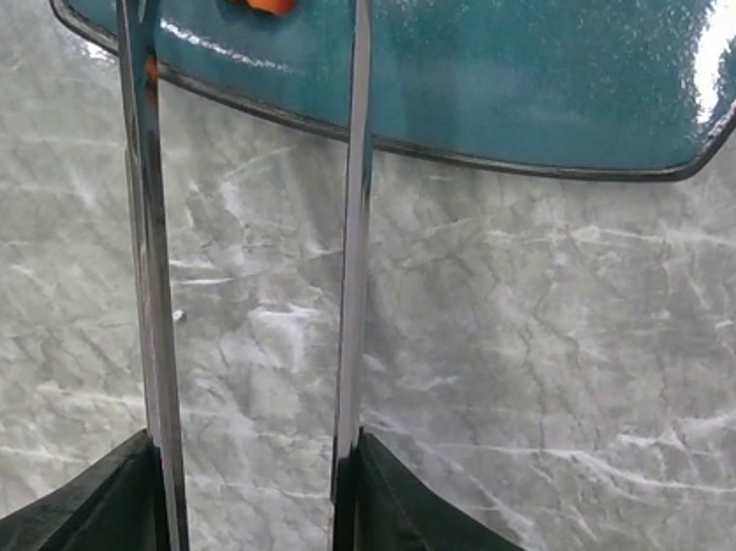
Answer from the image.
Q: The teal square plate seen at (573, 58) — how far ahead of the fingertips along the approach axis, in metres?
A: 0.083 metres
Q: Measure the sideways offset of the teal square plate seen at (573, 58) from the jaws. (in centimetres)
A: Right: 7.6 centimetres
